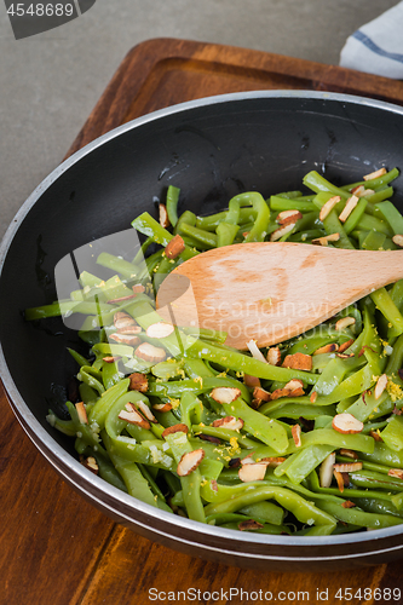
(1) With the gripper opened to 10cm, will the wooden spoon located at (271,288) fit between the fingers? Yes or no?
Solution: yes
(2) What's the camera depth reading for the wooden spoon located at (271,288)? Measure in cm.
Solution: 46.1
